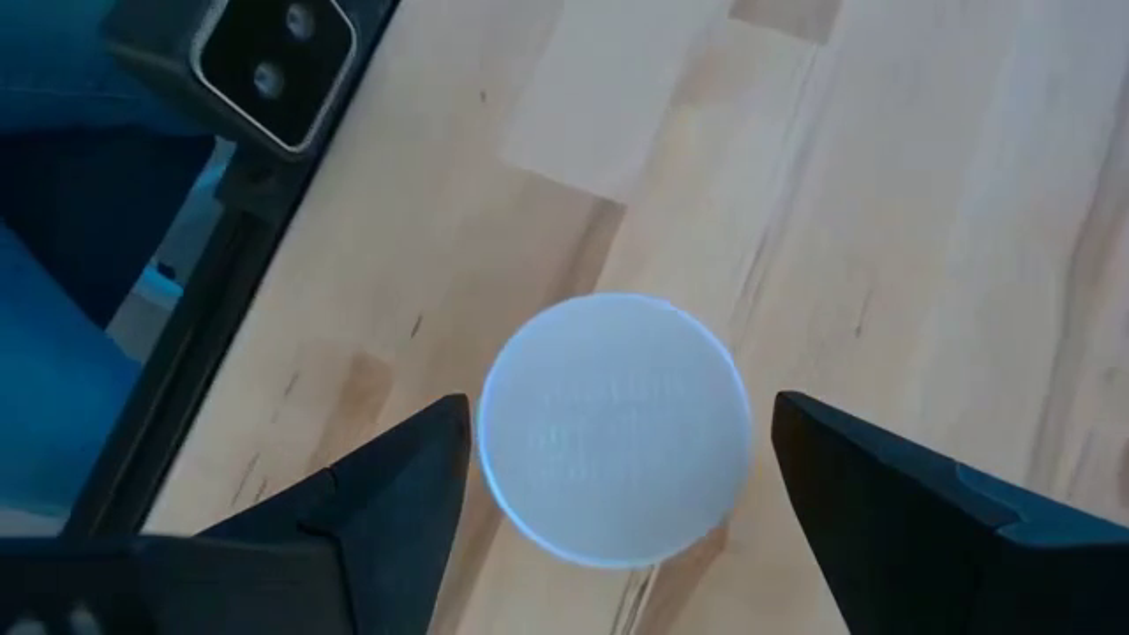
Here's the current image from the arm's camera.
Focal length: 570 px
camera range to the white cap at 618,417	9.7cm
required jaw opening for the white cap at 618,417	4.6cm
